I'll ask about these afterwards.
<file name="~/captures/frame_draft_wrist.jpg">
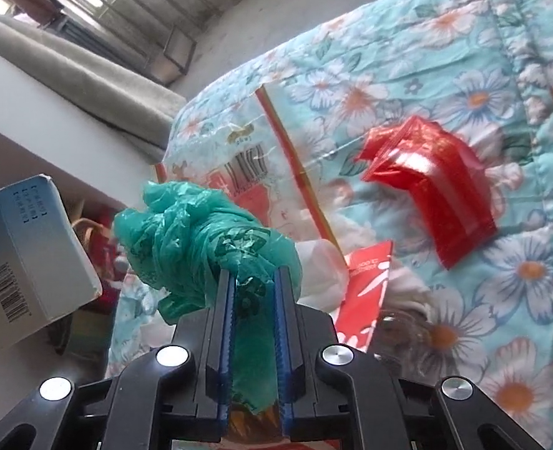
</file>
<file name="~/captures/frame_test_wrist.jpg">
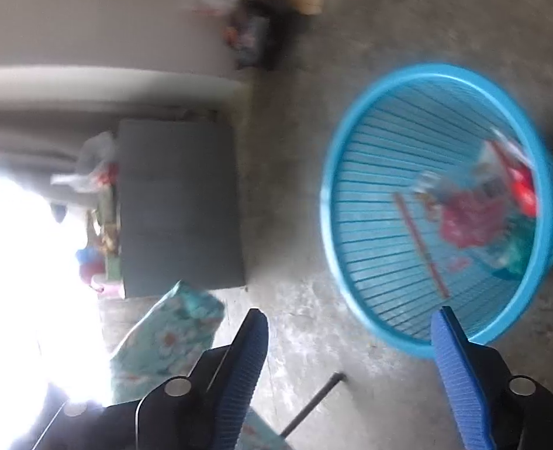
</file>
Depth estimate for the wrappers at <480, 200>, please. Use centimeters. 32.8 centimetres
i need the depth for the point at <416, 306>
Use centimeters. 33.3 centimetres
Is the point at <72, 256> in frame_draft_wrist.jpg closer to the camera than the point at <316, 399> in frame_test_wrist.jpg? yes
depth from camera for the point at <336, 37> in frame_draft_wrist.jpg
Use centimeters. 38.8 centimetres
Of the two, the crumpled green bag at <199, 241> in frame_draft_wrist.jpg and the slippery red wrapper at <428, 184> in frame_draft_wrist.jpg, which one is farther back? the slippery red wrapper
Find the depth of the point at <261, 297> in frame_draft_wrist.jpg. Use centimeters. 11.9 centimetres
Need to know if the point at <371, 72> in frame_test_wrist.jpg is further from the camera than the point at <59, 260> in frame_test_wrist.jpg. no
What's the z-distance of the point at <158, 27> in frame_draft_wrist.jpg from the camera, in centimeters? 218.1 centimetres
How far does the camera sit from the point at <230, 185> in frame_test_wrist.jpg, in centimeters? 117.9 centimetres
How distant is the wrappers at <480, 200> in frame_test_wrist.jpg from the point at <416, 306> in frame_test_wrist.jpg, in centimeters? 13.0 centimetres
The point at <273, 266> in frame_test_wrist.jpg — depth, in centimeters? 97.7 centimetres
